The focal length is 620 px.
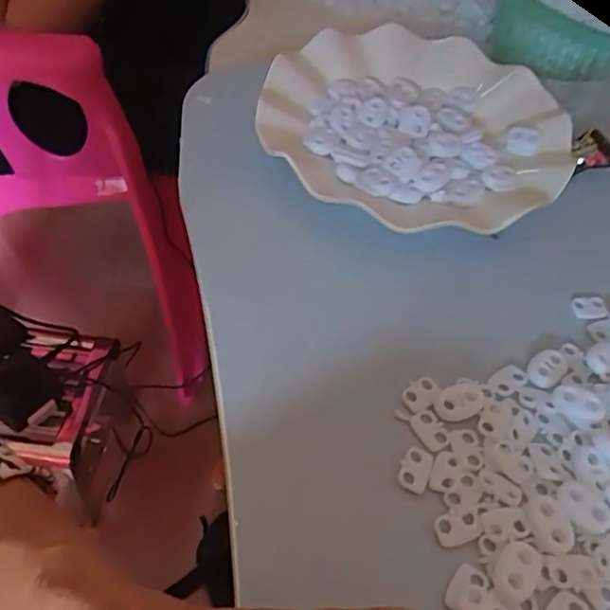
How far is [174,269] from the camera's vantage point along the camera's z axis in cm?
91.5

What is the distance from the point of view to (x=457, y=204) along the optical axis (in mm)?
339

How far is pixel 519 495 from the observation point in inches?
9.85

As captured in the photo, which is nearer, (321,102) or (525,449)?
(525,449)

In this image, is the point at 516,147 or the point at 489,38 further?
the point at 489,38

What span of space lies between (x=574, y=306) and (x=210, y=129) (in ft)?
0.863

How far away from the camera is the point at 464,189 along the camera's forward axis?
1.116 ft

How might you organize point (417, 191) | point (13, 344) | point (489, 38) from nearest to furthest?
point (417, 191) → point (489, 38) → point (13, 344)

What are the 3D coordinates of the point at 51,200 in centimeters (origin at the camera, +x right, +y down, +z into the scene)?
(-34.1, -14.1, 84.0)

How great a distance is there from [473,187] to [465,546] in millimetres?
191

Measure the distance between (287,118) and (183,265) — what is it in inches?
22.58

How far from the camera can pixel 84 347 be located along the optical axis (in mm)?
907

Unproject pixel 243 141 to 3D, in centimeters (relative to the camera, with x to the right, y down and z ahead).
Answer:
(-4.0, -10.8, 41.3)

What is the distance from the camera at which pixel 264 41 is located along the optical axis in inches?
25.67

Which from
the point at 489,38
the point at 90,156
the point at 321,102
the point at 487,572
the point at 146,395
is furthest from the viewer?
the point at 146,395

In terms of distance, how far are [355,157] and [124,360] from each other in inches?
26.80

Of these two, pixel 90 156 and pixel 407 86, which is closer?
pixel 407 86

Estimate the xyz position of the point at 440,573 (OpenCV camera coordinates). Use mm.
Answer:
(51, 100, 233)

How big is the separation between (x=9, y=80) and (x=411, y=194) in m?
0.510

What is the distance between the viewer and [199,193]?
1.678ft

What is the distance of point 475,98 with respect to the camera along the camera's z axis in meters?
0.402

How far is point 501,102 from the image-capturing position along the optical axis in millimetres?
397
